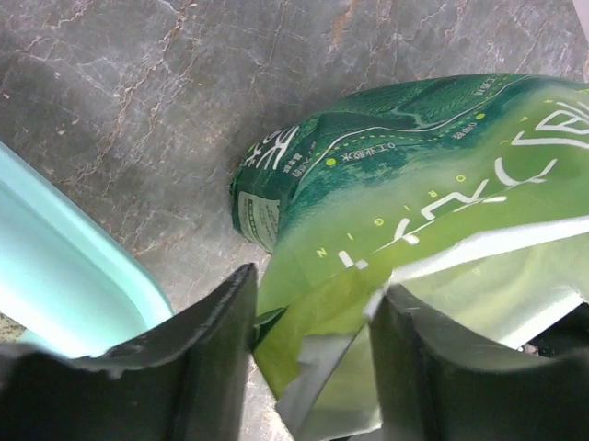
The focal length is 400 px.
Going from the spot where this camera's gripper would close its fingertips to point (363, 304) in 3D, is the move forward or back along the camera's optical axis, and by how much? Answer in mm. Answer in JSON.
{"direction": "back", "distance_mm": 36}

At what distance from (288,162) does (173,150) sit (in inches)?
4.44

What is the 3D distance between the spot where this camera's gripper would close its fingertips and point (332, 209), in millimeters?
24

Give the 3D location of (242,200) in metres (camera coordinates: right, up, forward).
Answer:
(-0.034, 0.013, 0.268)

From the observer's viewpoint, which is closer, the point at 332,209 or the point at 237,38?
the point at 332,209

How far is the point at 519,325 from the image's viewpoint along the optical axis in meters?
0.12

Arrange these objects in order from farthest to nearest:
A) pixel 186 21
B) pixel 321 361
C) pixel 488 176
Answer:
1. pixel 186 21
2. pixel 488 176
3. pixel 321 361

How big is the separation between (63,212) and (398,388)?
0.527 ft

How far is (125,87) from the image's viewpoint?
0.27 metres

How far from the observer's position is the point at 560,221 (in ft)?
0.38

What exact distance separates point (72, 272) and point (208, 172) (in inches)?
5.35

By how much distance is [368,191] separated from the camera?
0.500 ft

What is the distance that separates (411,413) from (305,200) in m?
0.10

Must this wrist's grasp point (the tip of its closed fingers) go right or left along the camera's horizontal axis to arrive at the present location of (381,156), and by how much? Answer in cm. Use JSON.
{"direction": "right", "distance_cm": 3.1}

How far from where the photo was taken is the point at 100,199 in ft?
0.90

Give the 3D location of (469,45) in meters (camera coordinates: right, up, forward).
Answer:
(0.161, 0.161, 0.355)

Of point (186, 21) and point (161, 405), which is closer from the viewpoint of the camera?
point (161, 405)

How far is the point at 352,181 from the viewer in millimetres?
160

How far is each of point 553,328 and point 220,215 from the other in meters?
0.30

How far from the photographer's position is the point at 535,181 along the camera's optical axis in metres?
0.13

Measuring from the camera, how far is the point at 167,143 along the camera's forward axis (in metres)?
0.28

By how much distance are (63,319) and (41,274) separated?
20mm

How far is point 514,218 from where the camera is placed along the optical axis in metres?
0.12

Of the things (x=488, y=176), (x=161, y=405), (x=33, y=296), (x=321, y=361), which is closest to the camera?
(x=161, y=405)

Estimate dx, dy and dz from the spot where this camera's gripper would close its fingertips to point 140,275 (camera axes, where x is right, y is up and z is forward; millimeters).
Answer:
(-82, -8, 50)

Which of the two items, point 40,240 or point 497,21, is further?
point 497,21

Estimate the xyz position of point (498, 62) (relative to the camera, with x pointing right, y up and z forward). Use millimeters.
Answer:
(196, 153, 370)
